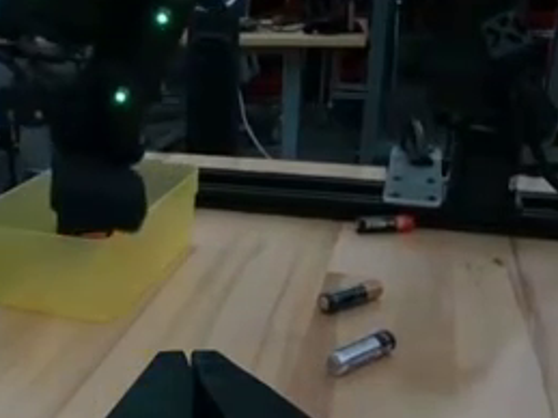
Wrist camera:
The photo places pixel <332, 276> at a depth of 55.4 cm.
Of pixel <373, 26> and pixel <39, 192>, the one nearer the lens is pixel <39, 192>.
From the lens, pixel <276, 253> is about 59.5 cm away.
